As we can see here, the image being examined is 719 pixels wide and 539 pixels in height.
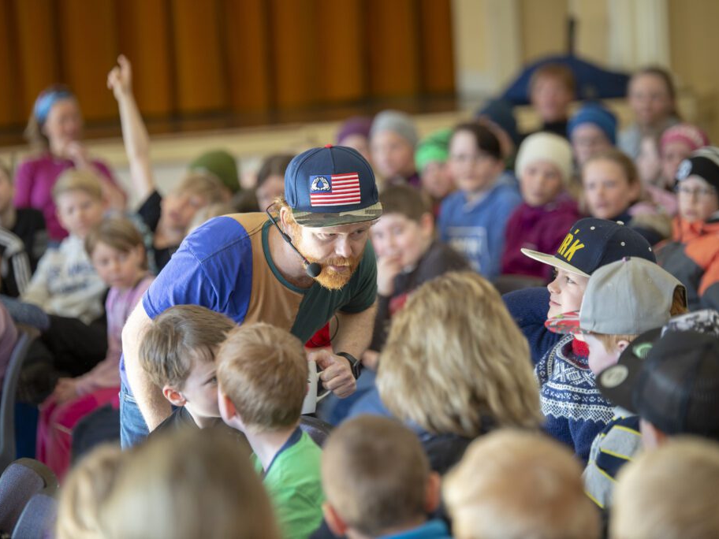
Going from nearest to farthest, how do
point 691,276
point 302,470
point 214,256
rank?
point 302,470 < point 214,256 < point 691,276

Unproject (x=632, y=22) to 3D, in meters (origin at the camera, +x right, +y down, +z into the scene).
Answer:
(2.17, -1.96, 15.66)

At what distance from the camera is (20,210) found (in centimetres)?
1040

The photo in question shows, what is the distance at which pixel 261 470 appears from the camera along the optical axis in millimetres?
4257

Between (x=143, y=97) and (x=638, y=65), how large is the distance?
525cm

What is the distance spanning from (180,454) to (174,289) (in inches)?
87.9

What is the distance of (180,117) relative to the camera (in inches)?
742

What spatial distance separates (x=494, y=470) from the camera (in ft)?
9.10

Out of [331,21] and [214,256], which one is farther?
[331,21]

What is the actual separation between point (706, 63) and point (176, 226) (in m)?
7.63

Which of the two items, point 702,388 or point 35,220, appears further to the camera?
point 35,220

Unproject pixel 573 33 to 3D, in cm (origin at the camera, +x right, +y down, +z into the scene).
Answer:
(171, -188, 1576)

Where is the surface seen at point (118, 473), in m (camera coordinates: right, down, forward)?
(-0.37, 0.31, 3.01)

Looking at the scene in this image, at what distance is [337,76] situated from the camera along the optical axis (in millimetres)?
19390

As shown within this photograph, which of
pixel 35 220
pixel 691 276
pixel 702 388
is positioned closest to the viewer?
pixel 702 388

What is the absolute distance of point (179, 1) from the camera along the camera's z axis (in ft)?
60.9

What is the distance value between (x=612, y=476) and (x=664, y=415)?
45 centimetres

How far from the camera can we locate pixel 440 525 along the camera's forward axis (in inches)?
124

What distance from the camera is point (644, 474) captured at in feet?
8.68

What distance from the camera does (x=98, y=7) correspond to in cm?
1830

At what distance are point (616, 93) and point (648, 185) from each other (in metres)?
5.40

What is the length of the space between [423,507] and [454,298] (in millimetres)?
775

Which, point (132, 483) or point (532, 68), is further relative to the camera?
point (532, 68)
